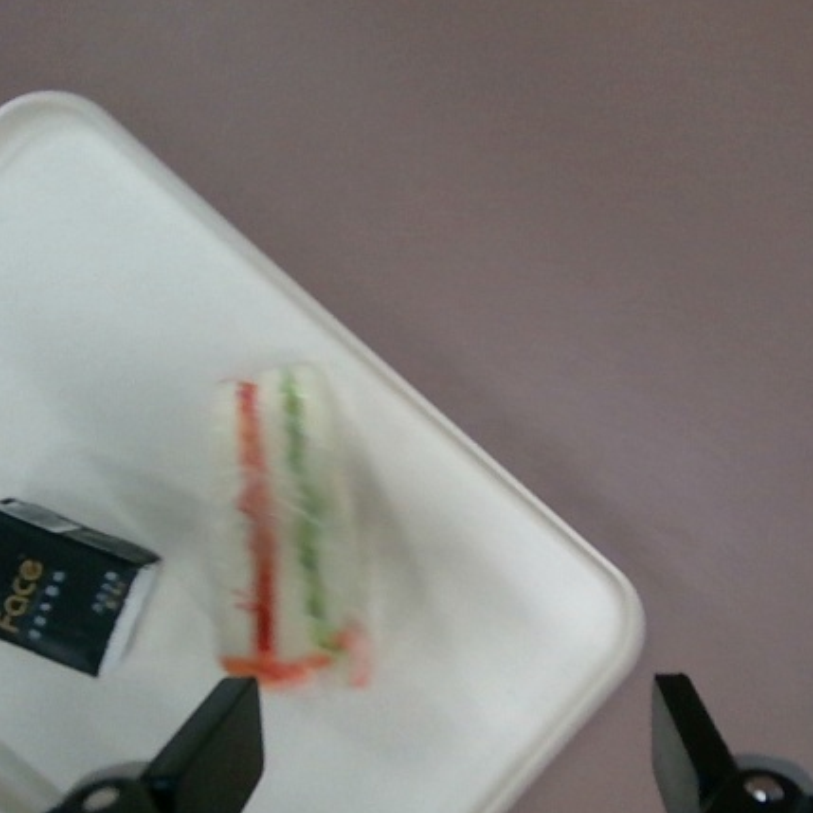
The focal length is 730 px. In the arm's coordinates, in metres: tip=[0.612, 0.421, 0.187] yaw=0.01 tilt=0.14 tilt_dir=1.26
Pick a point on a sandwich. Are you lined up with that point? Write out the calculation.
Sandwich: at (292, 533)
Spot straight below the gripper: (472, 553)
Offset right in the picture ≈ -0.067 m
Offset up in the picture ≈ 0.020 m
Picture right, in the arm's axes = (cos(yaw), sin(yaw)) = (cos(0.01), sin(0.01)) = (1.000, 0.010)
Picture up, in the arm's axes = (-sin(yaw), cos(yaw)) = (-0.010, 1.000)
Move = offset right × picture right + offset up × picture up = -0.067 × (1.000, 0.010) + 0.020 × (-0.010, 1.000) = (-0.067, 0.019) m
Target = tip + move = (0.612, 0.421) + (-0.067, 0.019) = (0.545, 0.440) m
Length of the move = √((-0.067)² + 0.019²) = 0.070 m
Lined up (within 0.02 m)? 0.070 ≥ 0.02, so no
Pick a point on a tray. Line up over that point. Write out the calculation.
Tray: at (67, 264)
Spot straight below the gripper: (472, 553)
Offset right in the picture ≈ -0.186 m
Offset up in the picture ≈ 0.138 m
Picture right, in the arm's axes = (cos(yaw), sin(yaw)) = (cos(0.01), sin(0.01)) = (1.000, 0.010)
Picture up, in the arm's axes = (-sin(yaw), cos(yaw)) = (-0.010, 1.000)
Move = offset right × picture right + offset up × picture up = -0.186 × (1.000, 0.010) + 0.138 × (-0.010, 1.000) = (-0.187, 0.136) m
Target = tip + move = (0.612, 0.421) + (-0.187, 0.136) = (0.425, 0.557) m
Length of the move = √((-0.187)² + 0.136²) = 0.231 m
Lined up to begin with (within 0.02 m)? 0.231 ≥ 0.02, so no
